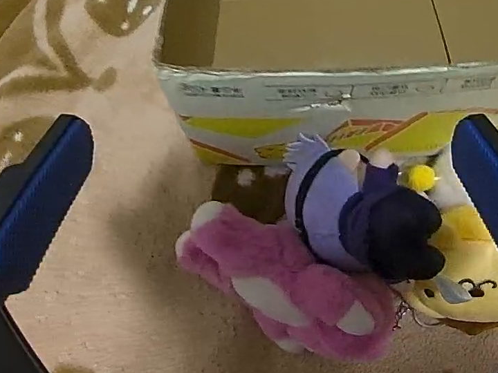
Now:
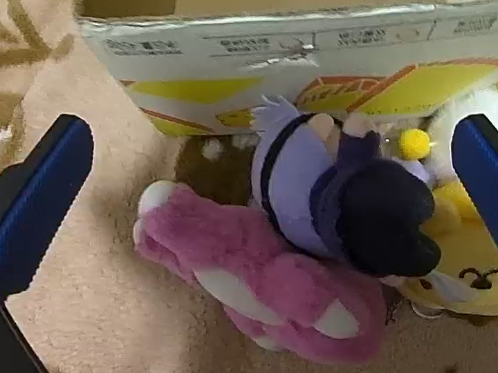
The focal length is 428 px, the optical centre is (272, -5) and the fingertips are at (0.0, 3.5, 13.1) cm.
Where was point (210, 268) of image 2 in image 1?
[249, 276]
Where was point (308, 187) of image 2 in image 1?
[337, 208]
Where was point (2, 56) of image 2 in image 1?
[42, 82]
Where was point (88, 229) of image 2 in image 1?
[129, 244]
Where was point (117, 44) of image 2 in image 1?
[190, 87]
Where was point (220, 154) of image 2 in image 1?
[253, 181]
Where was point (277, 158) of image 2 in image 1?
[311, 184]
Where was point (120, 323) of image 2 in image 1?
[155, 328]
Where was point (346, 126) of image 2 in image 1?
[372, 160]
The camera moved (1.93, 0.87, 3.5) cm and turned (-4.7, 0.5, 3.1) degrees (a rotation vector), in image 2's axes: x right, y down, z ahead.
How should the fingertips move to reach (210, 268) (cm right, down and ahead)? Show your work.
Same point in image 1: (249, 276)
Lens distortion: too large to triangulate
Depth by eye: about 13.9 cm
Right of the camera: about -2.4 cm
Down from the camera: about 10.5 cm
Offset = (right, down, depth) - fingertips = (-2.4, 10.5, 13.9) - (0.0, 3.5, 13.1) = (-2.4, 7.0, 0.8) cm
Between the fingers? no
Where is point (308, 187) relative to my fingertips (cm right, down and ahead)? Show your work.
Same point in image 1: (337, 208)
Lens distortion: too large to triangulate
Depth by eye: about 14.6 cm
Right of the camera: about 1.3 cm
Down from the camera: about 7.1 cm
Offset = (right, down, depth) - fingertips = (1.3, 7.1, 14.6) - (0.0, 3.5, 13.1) = (1.3, 3.6, 1.5) cm
Between the fingers? no
